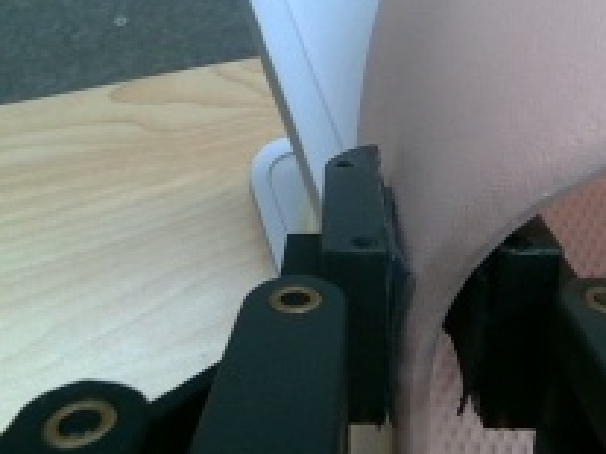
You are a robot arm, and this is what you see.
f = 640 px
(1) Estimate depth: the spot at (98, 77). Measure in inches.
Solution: 42.1 in
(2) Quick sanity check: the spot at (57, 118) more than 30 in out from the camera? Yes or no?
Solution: no
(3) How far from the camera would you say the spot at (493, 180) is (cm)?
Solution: 7.2 cm
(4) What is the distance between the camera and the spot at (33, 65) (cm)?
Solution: 106.9 cm
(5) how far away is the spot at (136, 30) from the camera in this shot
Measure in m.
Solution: 1.097 m
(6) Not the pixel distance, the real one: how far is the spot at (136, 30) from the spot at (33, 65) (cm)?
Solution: 17.6 cm
